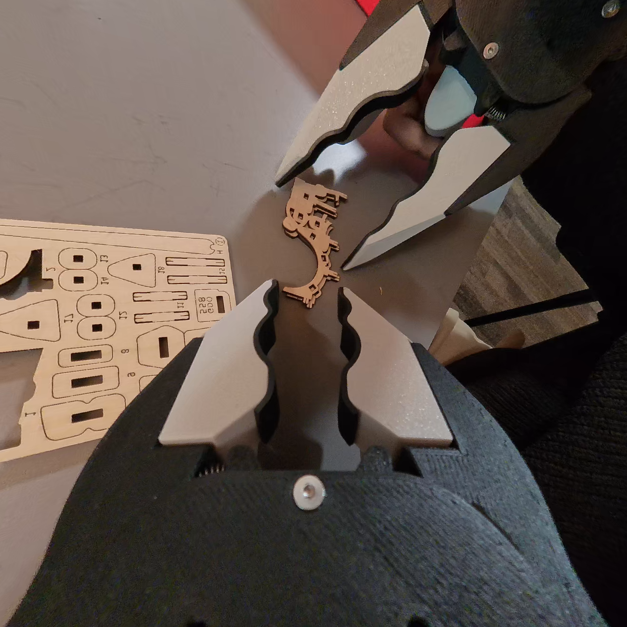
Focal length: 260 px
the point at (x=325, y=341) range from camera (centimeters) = 16
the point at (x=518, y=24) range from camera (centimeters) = 11
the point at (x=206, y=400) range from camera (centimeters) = 7
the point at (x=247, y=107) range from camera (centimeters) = 18
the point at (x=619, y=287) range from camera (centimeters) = 24
